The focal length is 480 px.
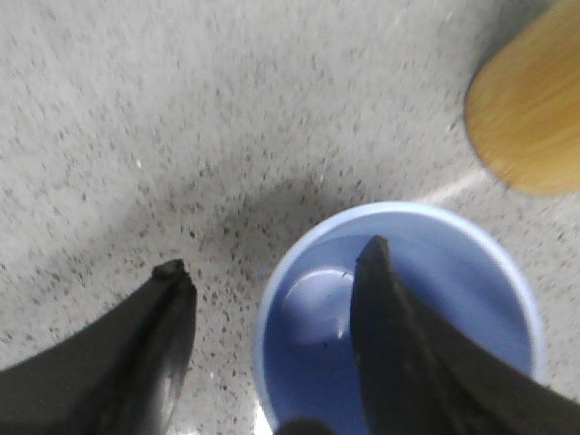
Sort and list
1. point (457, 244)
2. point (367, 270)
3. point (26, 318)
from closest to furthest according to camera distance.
point (367, 270) < point (457, 244) < point (26, 318)

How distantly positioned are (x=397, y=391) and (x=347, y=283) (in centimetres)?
13.4

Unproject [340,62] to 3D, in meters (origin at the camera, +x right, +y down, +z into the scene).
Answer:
(0.026, -0.081, 0.251)

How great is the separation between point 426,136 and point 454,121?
0.057 ft

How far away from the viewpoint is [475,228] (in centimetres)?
13.4

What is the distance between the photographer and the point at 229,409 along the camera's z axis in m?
0.224

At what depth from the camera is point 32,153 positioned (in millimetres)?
229

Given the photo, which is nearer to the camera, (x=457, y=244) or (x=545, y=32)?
(x=457, y=244)

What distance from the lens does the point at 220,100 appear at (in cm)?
24.2

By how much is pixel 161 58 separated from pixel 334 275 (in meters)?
0.138

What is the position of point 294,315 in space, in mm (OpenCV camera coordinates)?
(2, 44, 220)

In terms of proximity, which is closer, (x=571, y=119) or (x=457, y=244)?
(x=457, y=244)

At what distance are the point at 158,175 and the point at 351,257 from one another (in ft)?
0.330

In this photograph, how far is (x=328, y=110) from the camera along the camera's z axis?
0.247 m

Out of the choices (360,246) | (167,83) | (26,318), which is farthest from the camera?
(167,83)

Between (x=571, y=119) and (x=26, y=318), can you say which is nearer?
(x=571, y=119)

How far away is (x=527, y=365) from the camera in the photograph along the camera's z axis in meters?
0.135

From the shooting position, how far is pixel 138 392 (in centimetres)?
8.3

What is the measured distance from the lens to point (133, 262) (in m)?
0.228

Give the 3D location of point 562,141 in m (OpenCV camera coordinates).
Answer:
(0.110, -0.031, 0.196)

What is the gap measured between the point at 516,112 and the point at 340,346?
12.7 centimetres

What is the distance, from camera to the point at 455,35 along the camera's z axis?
259 millimetres

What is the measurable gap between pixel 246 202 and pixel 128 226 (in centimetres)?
5.7
